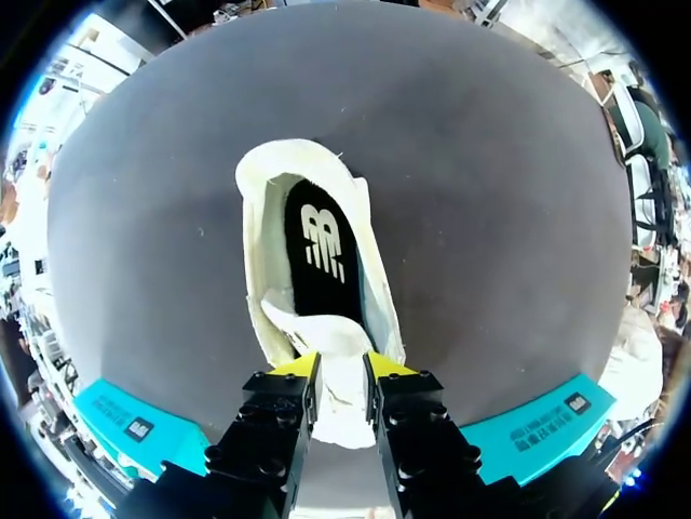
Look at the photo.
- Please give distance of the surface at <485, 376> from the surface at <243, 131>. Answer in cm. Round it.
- Approximately 41 centimetres.
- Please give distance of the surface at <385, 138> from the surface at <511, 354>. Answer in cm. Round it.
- Approximately 30 centimetres.
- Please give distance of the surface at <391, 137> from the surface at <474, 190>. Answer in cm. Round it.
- Approximately 10 centimetres.
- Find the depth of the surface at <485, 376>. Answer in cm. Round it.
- About 23 centimetres.
